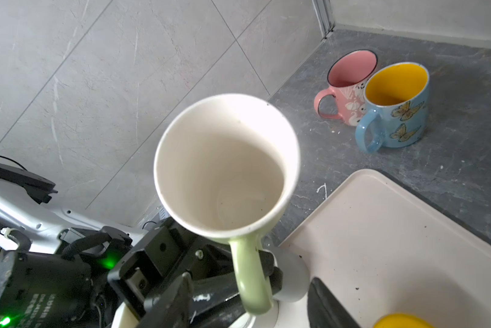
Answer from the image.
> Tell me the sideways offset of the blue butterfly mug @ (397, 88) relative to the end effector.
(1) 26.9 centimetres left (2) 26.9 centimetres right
2
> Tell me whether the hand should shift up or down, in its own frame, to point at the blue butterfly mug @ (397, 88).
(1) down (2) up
2
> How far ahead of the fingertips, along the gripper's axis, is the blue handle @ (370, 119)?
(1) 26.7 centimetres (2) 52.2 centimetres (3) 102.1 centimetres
1
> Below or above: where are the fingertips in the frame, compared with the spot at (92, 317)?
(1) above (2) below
1
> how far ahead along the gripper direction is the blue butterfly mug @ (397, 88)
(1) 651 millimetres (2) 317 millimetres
2
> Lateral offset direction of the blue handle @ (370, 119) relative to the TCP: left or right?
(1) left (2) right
2
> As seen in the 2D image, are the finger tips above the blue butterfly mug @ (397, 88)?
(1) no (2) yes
1
